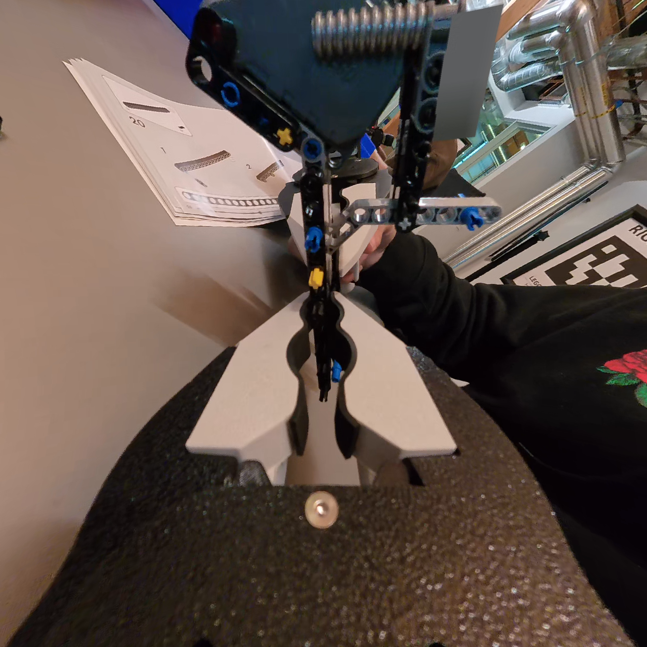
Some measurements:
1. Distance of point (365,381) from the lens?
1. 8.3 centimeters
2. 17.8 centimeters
1.
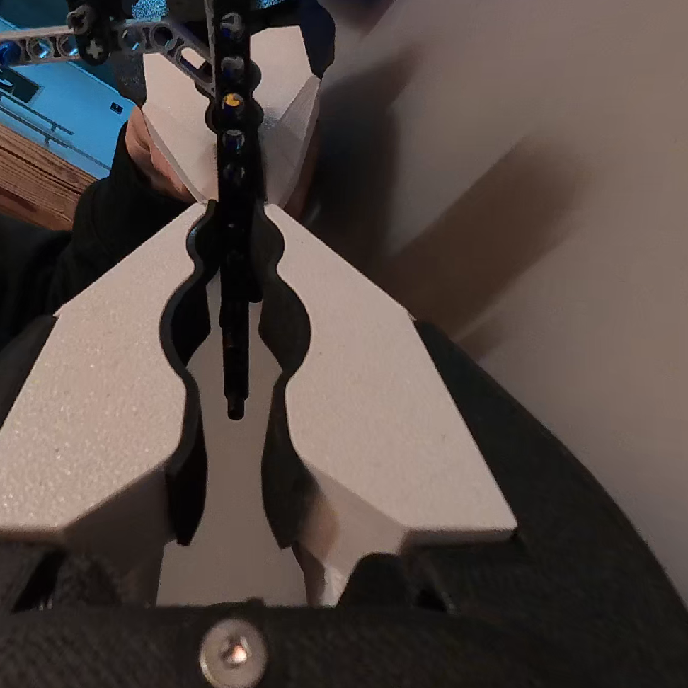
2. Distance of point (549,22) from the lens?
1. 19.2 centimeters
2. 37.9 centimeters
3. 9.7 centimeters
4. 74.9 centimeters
1.
